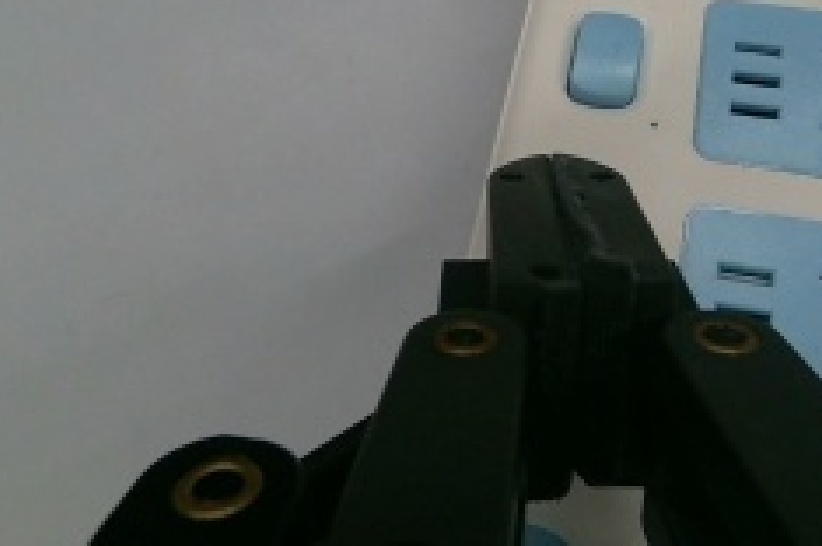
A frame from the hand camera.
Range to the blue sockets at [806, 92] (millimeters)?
125 mm.

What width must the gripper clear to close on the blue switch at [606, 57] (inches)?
0.4 in.

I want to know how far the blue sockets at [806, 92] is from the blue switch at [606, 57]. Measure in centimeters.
3.3 cm.

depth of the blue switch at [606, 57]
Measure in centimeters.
12.9 cm.

